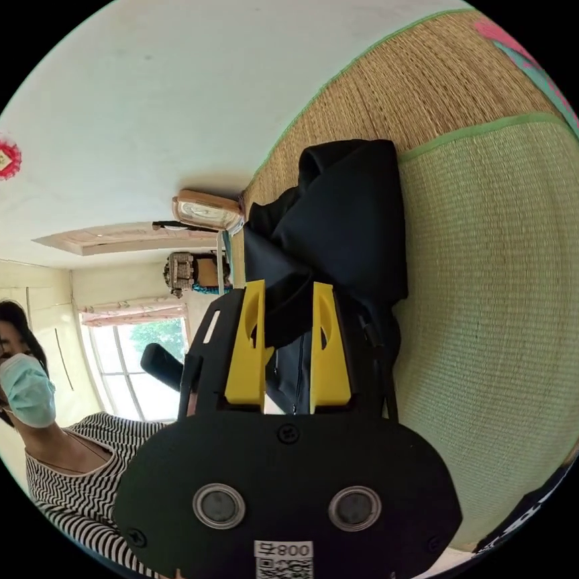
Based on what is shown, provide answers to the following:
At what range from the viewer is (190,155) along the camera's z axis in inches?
19.48

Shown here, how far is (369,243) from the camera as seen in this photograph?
22.1 centimetres

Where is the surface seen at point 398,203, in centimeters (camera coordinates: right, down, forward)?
(13.8, -10.9, 20.2)

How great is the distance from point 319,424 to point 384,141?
1.010 ft

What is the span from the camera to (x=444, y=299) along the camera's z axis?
0.598ft

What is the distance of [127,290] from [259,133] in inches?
131.99

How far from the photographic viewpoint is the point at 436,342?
0.192 metres

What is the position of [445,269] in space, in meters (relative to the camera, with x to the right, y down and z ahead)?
(0.186, -0.024, 0.178)

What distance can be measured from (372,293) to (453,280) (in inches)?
4.10

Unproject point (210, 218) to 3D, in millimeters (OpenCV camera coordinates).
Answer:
(-458, -409, 987)

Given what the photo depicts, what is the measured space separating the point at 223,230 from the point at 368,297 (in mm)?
1086

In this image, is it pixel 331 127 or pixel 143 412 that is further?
pixel 143 412

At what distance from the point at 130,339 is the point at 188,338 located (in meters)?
1.159

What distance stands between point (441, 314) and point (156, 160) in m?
0.858

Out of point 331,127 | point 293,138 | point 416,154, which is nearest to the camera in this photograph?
point 416,154

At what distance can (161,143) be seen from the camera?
39.6 cm

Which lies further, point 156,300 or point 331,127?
point 156,300

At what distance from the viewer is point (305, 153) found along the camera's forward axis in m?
0.258

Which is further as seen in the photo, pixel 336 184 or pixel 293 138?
pixel 293 138

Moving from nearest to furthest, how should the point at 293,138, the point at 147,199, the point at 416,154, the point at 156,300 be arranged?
the point at 416,154, the point at 293,138, the point at 147,199, the point at 156,300

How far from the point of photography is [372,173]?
0.203 metres

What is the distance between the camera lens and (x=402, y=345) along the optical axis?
9.42 inches

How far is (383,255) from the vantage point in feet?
0.702
